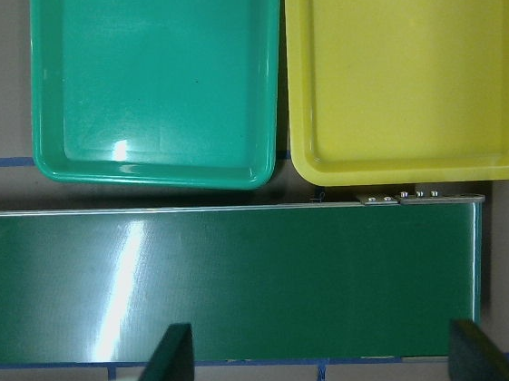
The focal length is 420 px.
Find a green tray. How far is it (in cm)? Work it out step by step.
Pixel: (154, 53)
Edge pixels: (32, 74), (276, 74)
Size in the image = 276 - 32 = 244 px
Real size ≈ 25.2 cm
Distance from the camera = focal length * real size / size in the image = 420 * 25.2 / 244 = 43.4 cm
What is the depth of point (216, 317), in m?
0.41
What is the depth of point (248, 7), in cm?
44.0
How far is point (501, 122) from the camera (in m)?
0.45
